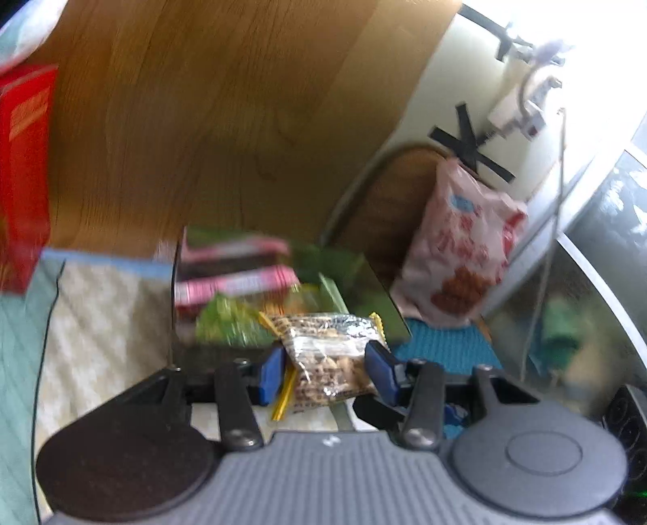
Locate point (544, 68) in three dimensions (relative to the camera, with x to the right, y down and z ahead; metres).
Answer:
(0.278, -0.270, 0.242)

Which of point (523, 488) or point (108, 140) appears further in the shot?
point (108, 140)

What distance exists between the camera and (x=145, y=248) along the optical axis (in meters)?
0.295

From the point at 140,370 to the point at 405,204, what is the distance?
36.1 centimetres

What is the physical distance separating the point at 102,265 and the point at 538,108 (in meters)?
0.528

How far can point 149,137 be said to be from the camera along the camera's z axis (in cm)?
22.7

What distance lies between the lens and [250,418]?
66 mm

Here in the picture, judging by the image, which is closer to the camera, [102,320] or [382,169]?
[102,320]

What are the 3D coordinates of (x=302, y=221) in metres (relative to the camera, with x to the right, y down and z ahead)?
(-0.036, -0.069, 0.379)

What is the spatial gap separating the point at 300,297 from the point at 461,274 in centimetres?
23.4

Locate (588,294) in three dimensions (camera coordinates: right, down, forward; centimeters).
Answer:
(51.7, 3.8, 43.4)

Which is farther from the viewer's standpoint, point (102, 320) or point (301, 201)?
point (301, 201)

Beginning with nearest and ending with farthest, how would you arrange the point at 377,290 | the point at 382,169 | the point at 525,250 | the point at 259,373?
the point at 259,373, the point at 377,290, the point at 382,169, the point at 525,250

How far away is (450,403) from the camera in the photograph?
9.3cm

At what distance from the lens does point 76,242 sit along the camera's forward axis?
0.809ft

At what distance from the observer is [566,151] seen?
42.4cm

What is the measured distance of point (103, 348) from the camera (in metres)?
0.192

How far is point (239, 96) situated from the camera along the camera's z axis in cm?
22.9

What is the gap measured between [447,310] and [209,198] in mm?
359

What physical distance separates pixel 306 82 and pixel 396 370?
0.255 m

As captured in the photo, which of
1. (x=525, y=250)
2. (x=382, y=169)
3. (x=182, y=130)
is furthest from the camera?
(x=525, y=250)

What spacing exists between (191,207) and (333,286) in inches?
7.14

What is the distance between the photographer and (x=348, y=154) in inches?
12.26
